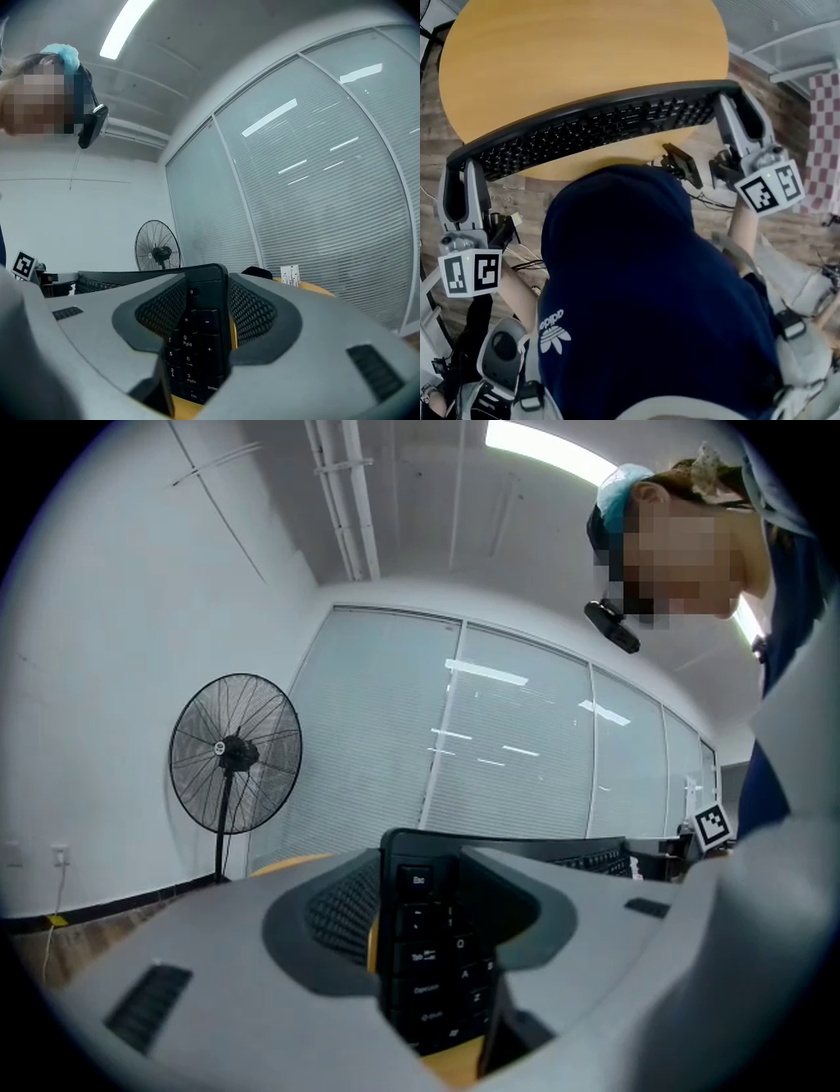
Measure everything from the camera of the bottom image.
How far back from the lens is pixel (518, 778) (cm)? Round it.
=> 112 centimetres.
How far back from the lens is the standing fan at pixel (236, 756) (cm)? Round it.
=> 75 centimetres.
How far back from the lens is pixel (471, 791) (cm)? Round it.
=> 110 centimetres.
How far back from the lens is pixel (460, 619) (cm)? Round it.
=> 131 centimetres.
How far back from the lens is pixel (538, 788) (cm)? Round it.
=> 111 centimetres.
